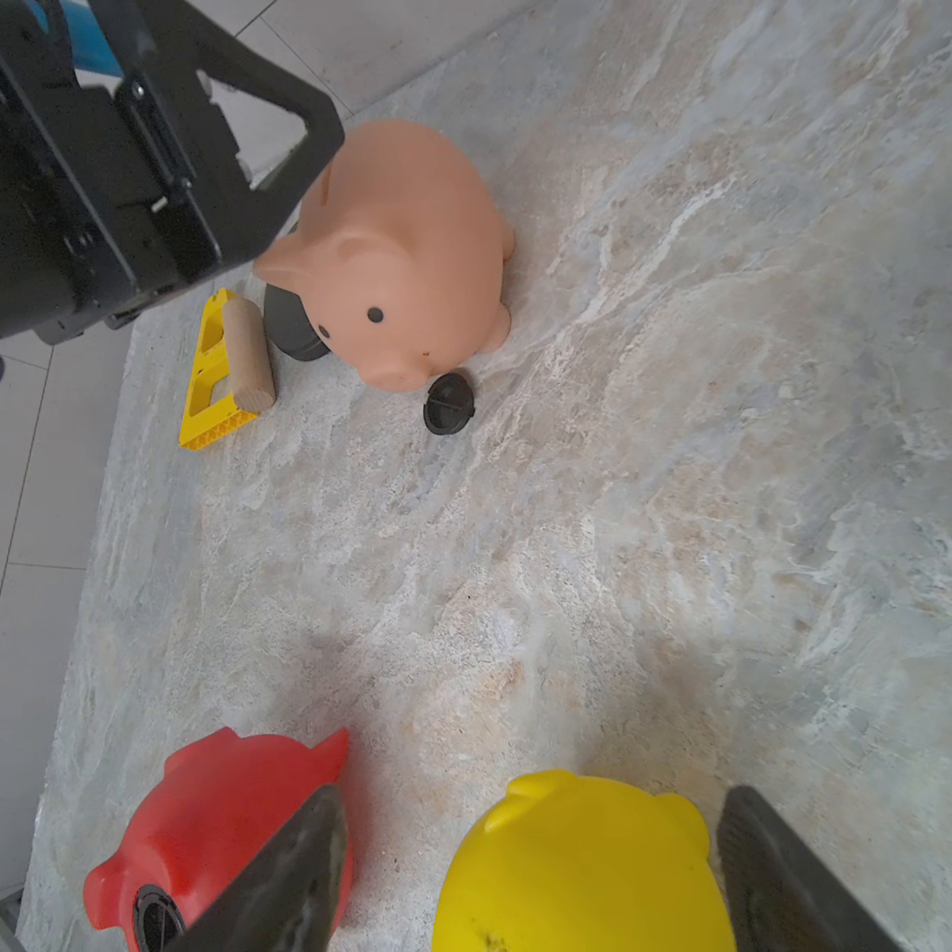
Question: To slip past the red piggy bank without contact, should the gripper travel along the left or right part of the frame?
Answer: Right

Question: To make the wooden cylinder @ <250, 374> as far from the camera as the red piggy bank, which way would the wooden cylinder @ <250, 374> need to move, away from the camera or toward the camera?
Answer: Toward the camera

